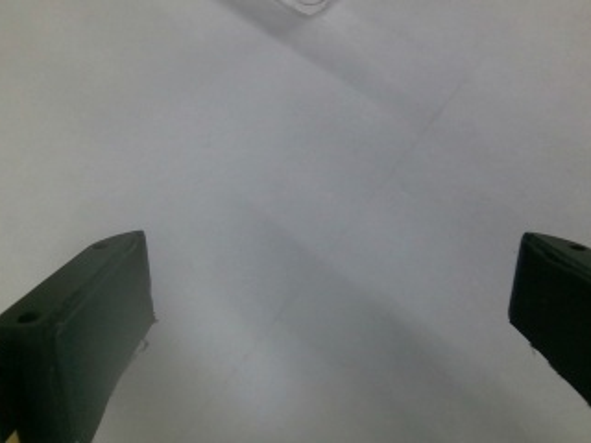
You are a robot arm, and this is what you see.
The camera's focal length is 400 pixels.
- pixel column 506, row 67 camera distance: 182mm
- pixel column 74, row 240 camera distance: 158mm
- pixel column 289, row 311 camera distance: 145mm
